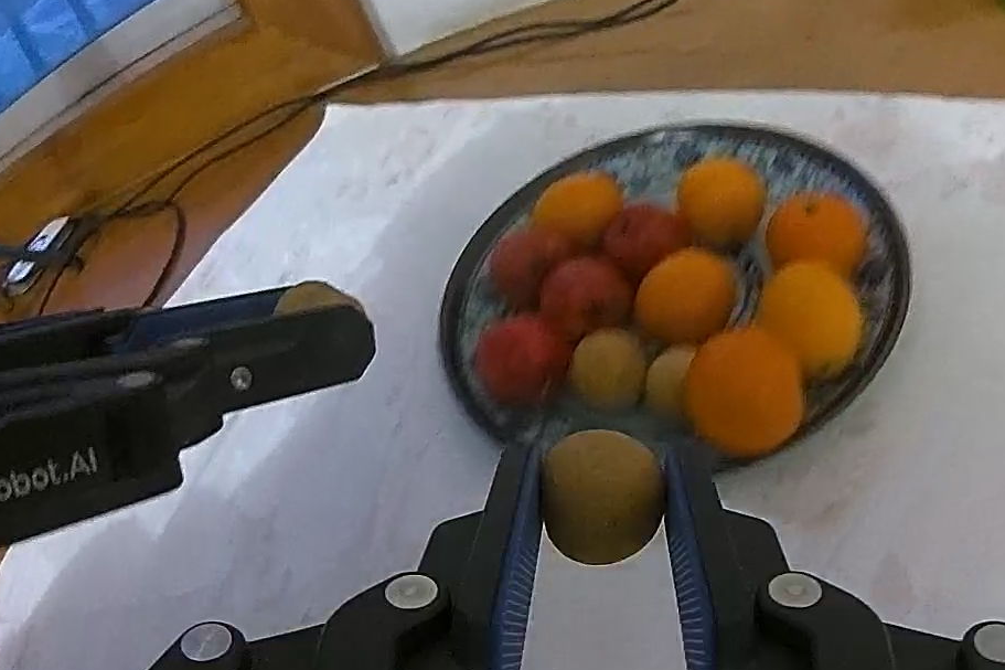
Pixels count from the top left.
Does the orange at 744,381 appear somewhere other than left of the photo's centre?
yes
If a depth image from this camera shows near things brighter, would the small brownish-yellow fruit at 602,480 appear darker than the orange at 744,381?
no
